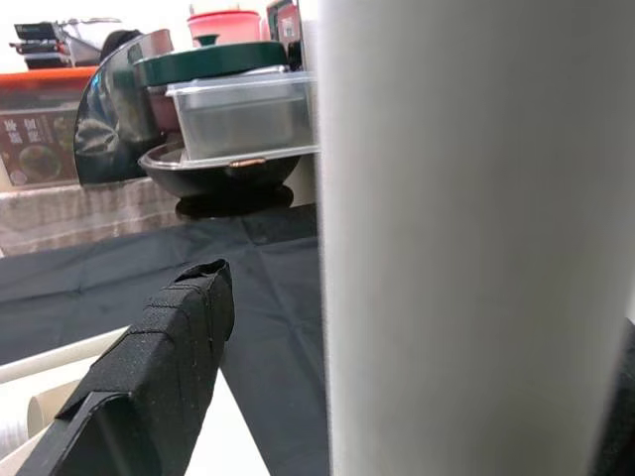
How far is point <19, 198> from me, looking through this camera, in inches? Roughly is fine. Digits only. 35
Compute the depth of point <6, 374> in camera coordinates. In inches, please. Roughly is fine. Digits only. 13
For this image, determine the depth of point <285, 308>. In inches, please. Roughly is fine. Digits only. 17
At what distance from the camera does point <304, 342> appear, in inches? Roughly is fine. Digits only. 15
